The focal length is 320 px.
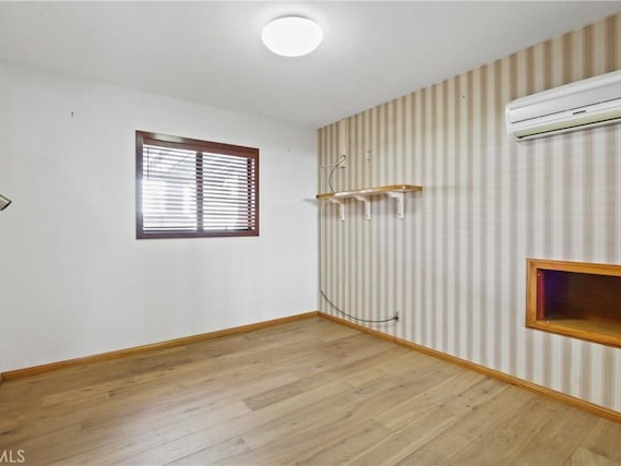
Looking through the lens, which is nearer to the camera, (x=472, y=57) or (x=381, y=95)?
(x=472, y=57)

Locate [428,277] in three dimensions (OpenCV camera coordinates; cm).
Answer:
(115, 44, 321)

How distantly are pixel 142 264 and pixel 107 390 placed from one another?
1.15m

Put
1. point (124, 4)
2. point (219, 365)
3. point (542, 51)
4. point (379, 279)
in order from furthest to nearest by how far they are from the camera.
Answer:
point (379, 279) → point (219, 365) → point (542, 51) → point (124, 4)

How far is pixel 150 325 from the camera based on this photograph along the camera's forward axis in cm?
321

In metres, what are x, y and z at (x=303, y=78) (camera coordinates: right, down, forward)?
(-0.06, -1.39, 2.92)

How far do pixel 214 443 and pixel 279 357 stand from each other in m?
1.27

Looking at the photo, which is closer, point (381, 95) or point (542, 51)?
point (542, 51)

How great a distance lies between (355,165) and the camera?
157 inches

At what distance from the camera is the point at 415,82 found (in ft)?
10.1

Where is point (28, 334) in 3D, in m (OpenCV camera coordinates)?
(-2.34, 0.84, 2.63)

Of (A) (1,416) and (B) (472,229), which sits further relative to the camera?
(B) (472,229)

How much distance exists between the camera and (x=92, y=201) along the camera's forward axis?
2.88m

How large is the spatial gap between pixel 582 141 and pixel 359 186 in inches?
82.1

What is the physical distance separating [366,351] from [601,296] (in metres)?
1.93

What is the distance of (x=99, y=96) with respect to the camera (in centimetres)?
291

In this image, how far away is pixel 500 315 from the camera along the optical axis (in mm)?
2679

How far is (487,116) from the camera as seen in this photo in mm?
2737

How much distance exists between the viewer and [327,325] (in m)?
4.11

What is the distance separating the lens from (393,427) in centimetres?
204

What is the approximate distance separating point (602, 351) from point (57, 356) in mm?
4151

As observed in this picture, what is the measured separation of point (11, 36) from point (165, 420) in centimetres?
283

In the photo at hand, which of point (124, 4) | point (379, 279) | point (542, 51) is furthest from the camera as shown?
point (379, 279)
